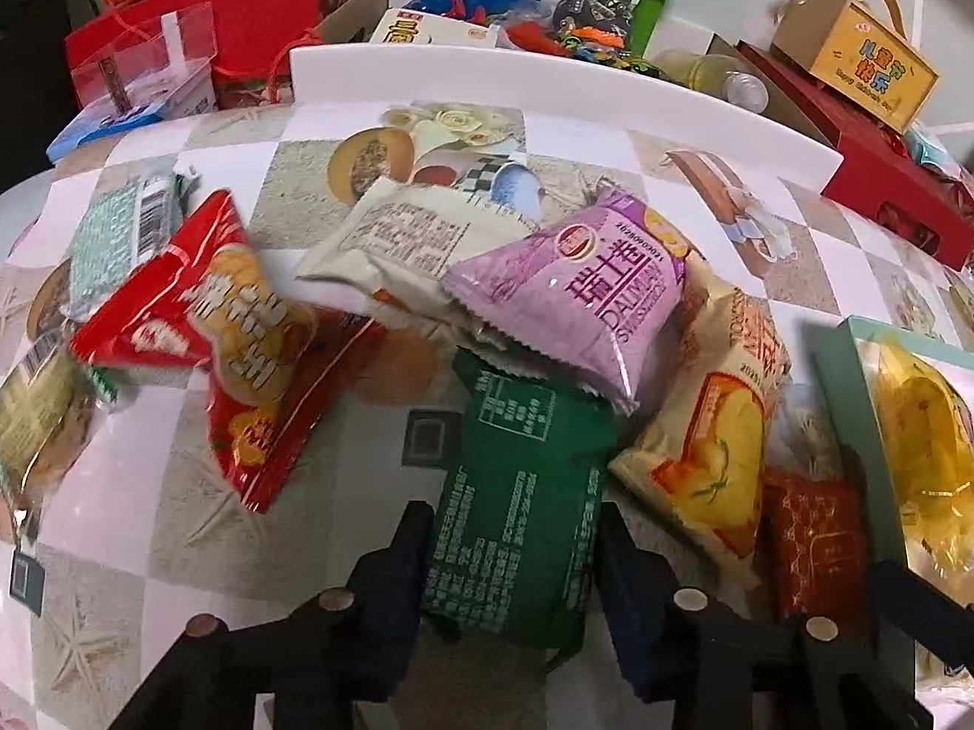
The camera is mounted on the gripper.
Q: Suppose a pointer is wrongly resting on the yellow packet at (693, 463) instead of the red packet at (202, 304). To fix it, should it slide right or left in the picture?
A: left
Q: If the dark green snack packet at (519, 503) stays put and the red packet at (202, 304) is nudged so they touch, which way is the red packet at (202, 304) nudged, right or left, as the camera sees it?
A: right
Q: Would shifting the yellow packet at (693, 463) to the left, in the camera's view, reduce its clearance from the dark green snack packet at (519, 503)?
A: yes
